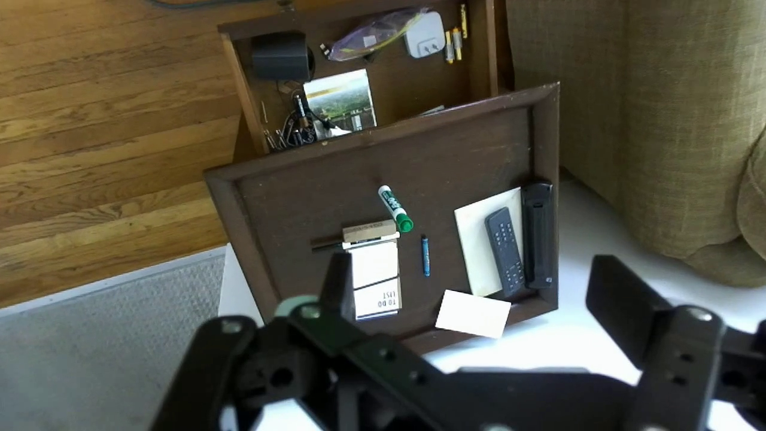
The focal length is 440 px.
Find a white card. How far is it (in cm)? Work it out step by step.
Position in the image: (473, 314)
Endpoints: (469, 334), (477, 296)
Span in the image = √((477 − 469)² + (334 − 296)²) = 39 px
Actual span ≈ 7.2 cm
Depth = focal length × actual span / span in the image = 440 × 7.2 / 39 = 81.2 cm
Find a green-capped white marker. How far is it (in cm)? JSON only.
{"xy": [395, 209], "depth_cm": 58.7}
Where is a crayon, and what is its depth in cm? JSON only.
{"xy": [425, 255], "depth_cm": 72.1}
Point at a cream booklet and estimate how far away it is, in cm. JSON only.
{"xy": [473, 240], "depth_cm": 72.9}
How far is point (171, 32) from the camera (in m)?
1.086
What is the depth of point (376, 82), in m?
0.686
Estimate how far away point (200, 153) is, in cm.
123.3
